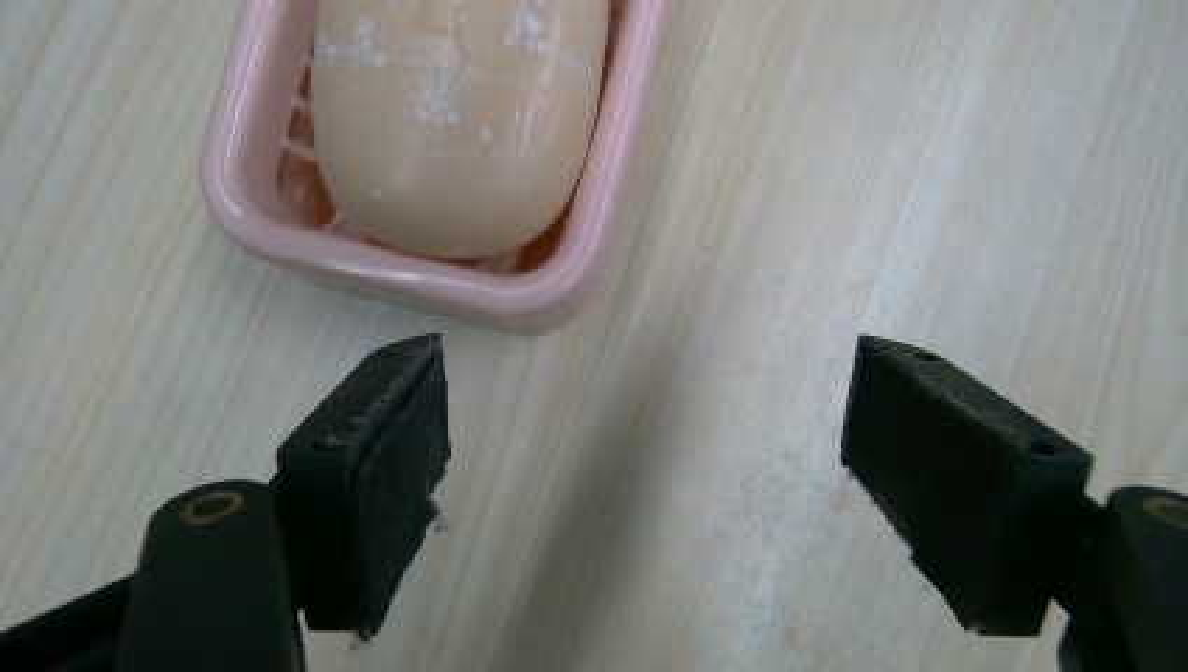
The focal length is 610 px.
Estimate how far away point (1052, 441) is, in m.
0.068
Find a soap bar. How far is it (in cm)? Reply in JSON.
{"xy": [460, 79], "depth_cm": 11.2}
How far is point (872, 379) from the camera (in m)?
0.093
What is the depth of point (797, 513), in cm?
15.1
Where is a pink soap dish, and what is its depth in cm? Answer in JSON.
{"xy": [516, 289], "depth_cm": 12.1}
